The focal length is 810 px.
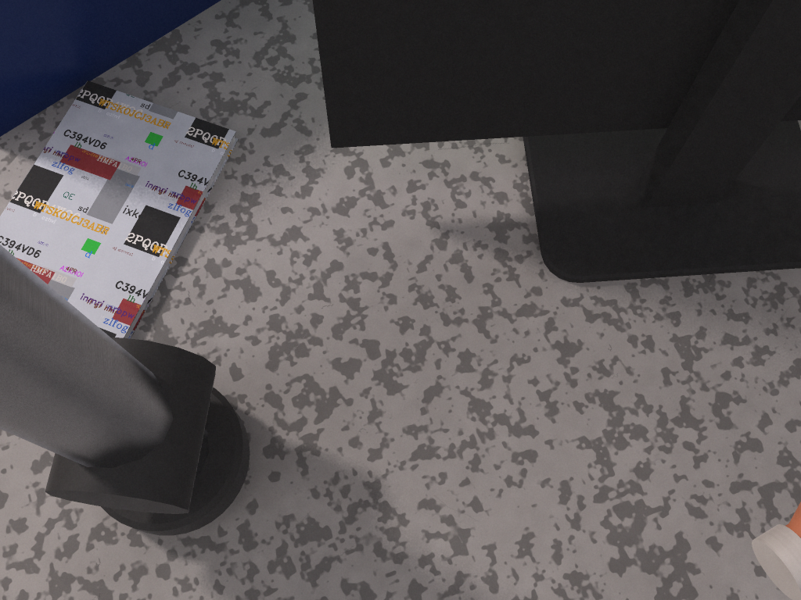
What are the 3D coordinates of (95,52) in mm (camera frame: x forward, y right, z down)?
(643, -242, -197)

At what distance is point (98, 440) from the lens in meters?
0.38

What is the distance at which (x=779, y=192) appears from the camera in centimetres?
61.8

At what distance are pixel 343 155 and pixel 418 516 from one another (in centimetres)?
28.3

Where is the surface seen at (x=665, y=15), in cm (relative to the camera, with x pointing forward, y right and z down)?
(45.2, 14.8, -15.9)

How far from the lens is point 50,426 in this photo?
341mm

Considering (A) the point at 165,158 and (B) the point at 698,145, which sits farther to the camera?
(A) the point at 165,158

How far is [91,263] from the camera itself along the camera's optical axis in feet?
1.93

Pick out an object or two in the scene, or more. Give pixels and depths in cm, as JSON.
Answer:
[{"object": "book", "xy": [113, 202], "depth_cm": 60.8}]

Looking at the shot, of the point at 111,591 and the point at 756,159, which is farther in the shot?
the point at 756,159

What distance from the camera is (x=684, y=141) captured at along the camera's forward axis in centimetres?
53.1

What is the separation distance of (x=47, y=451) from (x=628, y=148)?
48.1 centimetres

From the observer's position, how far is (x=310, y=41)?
0.68 m

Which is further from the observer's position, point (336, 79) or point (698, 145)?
point (698, 145)

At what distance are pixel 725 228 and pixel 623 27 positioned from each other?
21.4 cm

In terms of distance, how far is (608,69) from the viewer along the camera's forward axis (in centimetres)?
49.3

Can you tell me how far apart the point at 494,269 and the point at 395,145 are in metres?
0.13

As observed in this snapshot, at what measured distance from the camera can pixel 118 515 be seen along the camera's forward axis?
501 millimetres
